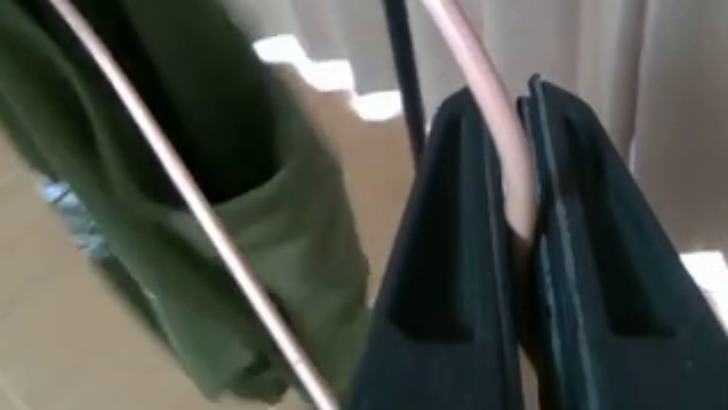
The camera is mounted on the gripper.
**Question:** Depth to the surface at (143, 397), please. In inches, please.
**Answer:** 49.1

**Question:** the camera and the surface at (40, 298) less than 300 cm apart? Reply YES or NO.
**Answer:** YES

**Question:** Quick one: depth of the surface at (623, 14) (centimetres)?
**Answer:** 79.6

